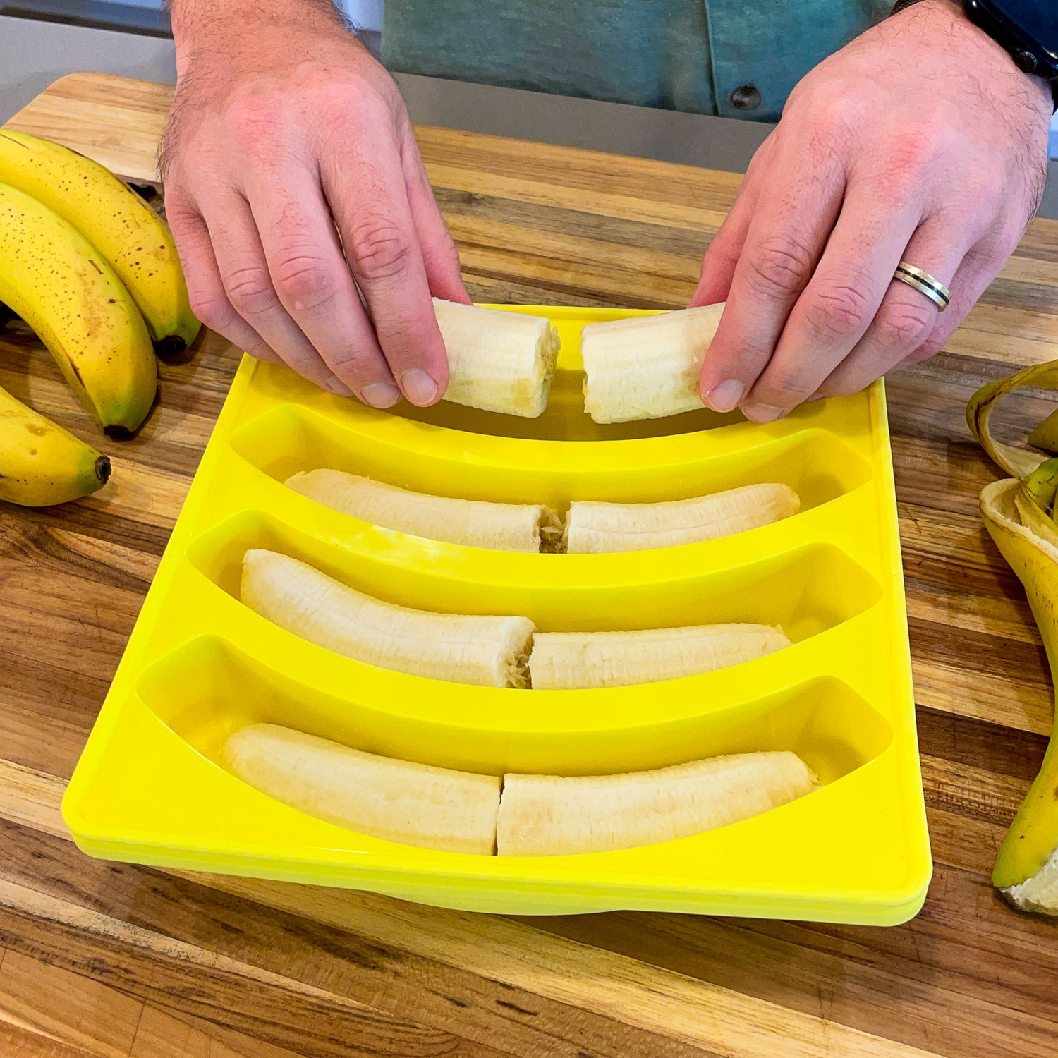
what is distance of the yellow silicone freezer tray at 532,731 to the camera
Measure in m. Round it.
0.33
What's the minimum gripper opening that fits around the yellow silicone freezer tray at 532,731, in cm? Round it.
22
